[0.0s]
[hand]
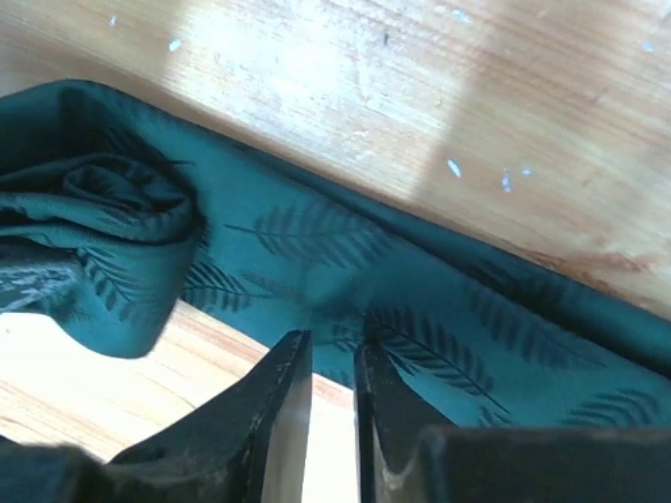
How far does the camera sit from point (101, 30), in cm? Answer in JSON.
{"answer_cm": 13.0}

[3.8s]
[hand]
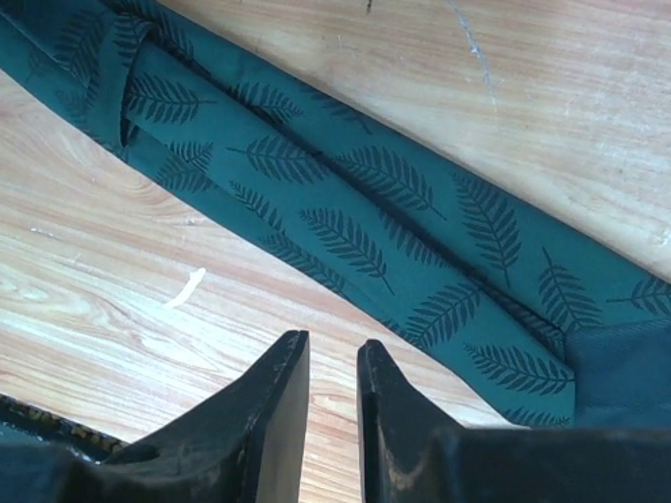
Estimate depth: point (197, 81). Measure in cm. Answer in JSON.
{"answer_cm": 20.8}

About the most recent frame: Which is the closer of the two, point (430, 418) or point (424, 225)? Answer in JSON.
{"answer": "point (430, 418)"}

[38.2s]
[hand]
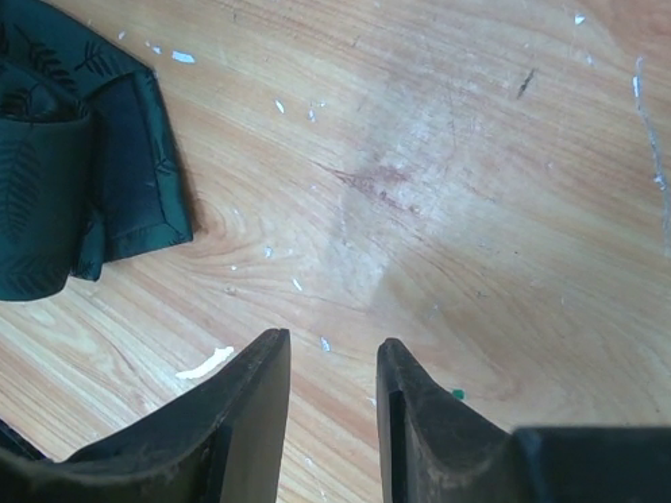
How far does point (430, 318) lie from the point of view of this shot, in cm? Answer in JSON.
{"answer_cm": 16.5}

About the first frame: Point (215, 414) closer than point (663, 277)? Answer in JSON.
{"answer": true}

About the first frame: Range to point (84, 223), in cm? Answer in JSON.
{"answer_cm": 12.8}

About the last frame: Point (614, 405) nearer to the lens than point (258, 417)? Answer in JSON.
{"answer": false}

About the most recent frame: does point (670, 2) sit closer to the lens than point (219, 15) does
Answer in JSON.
{"answer": true}

